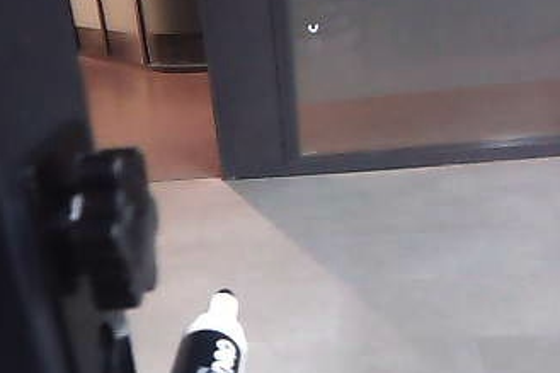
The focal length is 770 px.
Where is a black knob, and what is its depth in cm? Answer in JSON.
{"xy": [109, 206], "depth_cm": 10.6}
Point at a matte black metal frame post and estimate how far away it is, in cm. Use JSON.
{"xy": [254, 53], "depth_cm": 270.9}
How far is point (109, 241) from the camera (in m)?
0.106
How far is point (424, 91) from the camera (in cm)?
268.7
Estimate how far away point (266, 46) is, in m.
2.694
